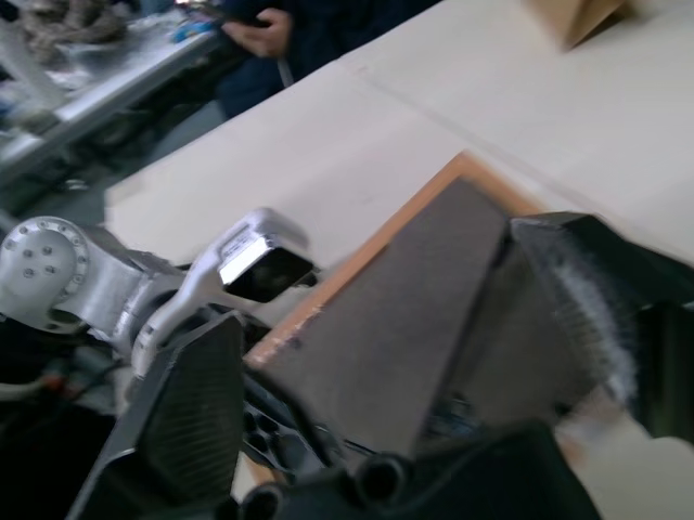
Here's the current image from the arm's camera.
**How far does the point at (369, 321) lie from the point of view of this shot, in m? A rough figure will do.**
0.21 m

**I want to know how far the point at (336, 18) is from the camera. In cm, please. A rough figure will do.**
88 cm

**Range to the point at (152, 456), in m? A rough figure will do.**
0.07 m

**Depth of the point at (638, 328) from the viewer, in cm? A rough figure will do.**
6 cm

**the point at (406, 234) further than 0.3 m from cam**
No

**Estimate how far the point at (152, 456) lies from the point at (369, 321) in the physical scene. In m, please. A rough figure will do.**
0.15 m

